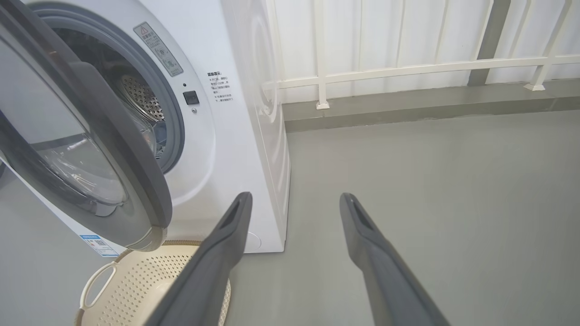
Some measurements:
In camera coordinates, the white railing seen at (384, 70) has a depth of 116 cm.
The spot at pixel (374, 46) has a depth from the camera of 115 cm.
Along the camera's viewing axis, the spot at pixel (142, 178) is 26 cm out.
The camera is separated from the spot at pixel (305, 22) by 110 cm.
Going straight from the spot at pixel (331, 205) to the white railing seen at (384, 70) covers 86 cm.
The straight-line distance between the spot at pixel (142, 178) and the spot at pixel (477, 127) is 136 cm.
